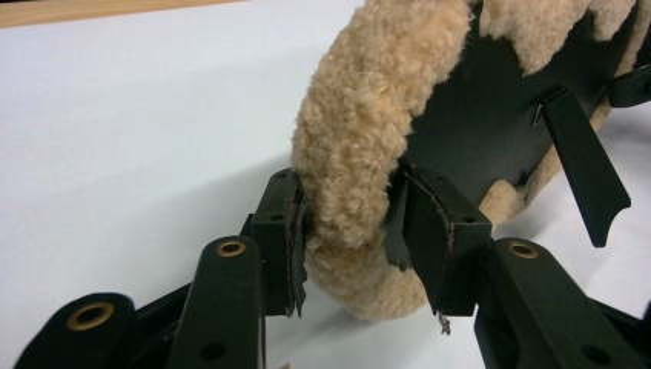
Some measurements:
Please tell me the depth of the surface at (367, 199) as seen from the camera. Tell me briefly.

Relative to the camera, the surface at (367, 199) sits at a depth of 90mm.

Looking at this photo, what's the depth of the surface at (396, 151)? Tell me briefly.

Along the camera's viewing axis, the surface at (396, 151) is 87mm out.

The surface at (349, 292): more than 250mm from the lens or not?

No.

